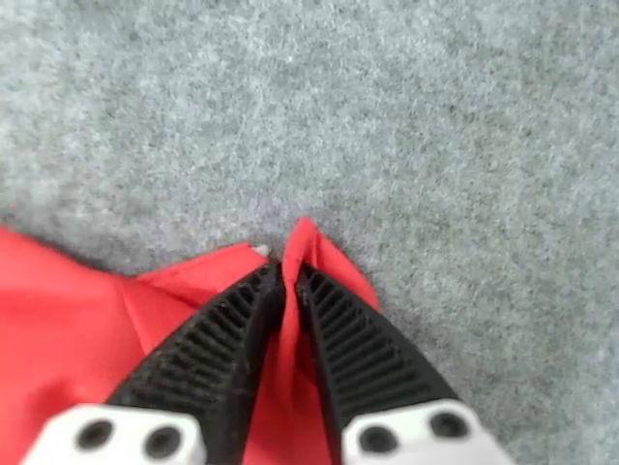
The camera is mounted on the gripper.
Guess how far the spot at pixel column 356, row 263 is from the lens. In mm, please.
135mm
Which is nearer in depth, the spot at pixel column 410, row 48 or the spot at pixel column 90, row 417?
the spot at pixel column 90, row 417
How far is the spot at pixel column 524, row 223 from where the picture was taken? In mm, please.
139mm
